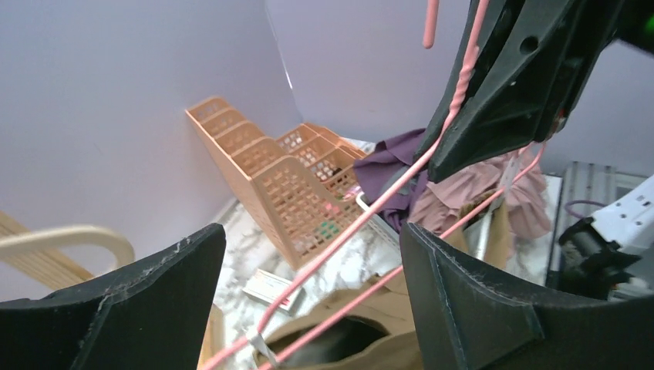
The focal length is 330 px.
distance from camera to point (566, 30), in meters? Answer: 0.167 m
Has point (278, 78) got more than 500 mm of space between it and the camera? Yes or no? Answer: yes
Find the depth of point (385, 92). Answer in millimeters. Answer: 867 mm
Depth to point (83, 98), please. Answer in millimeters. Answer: 557 mm
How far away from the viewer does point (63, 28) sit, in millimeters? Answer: 511 mm
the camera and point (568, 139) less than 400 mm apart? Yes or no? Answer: no
